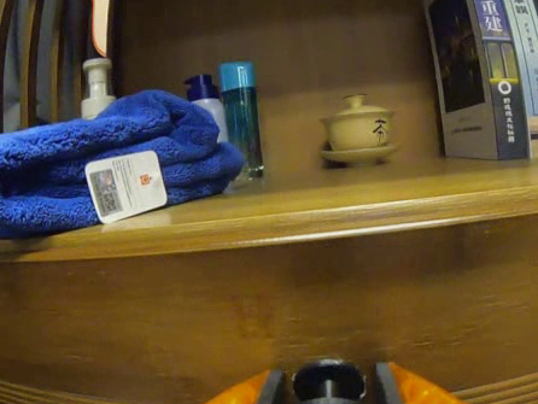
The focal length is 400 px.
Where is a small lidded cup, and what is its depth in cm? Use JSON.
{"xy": [357, 128], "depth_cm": 41.2}
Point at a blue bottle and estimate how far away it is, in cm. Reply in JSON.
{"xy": [241, 116], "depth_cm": 40.9}
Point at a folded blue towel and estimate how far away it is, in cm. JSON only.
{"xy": [89, 170], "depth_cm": 17.4}
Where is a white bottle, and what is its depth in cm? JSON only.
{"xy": [98, 86], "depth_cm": 38.5}
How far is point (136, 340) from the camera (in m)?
0.155
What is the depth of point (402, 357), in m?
0.153
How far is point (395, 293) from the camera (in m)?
0.150
